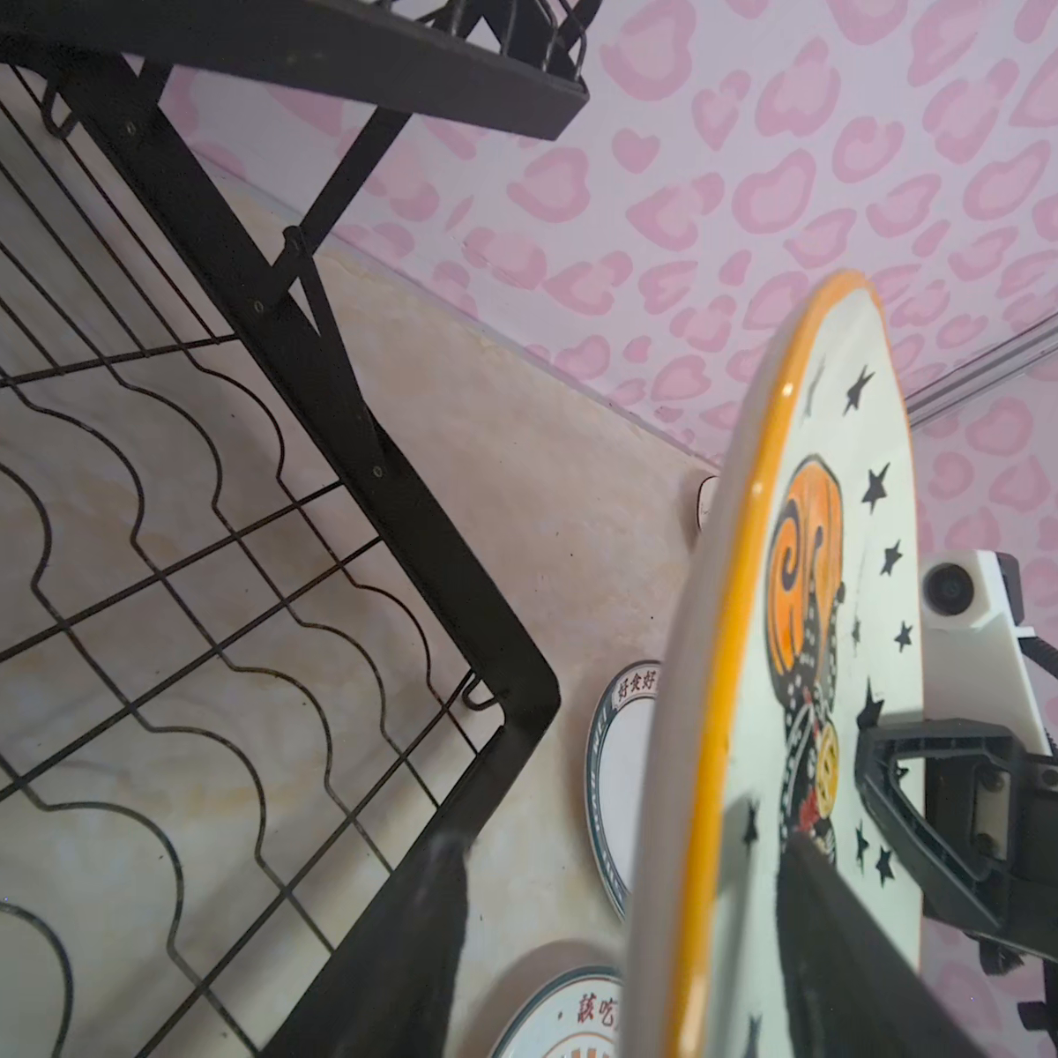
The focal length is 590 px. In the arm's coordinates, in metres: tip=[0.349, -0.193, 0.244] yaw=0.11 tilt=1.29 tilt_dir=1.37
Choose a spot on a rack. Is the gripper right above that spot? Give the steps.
Rack: pixel (148, 751)
Where the gripper would land: (611, 870)
Error right in the picture ≈ -0.032 m
Error up in the picture ≈ 0.062 m
Picture right, in the arm's axes = (cos(yaw), sin(yaw)) = (cos(0.11), sin(0.11)) = (0.994, 0.110)
Picture up, in the arm's axes = (-sin(yaw), cos(yaw)) = (-0.110, 0.994)
Move = error right × picture right + error up × picture up = -0.032 × (0.994, 0.110) + 0.062 × (-0.110, 0.994) = (-0.039, 0.058) m
Target = tip + move = (0.349, -0.193) + (-0.039, 0.058) = (0.310, -0.135) m
Length of the move = √((-0.039)² + 0.058²) = 0.070 m
Lined up (within 0.02 m)? 0.070 ≥ 0.02, so no
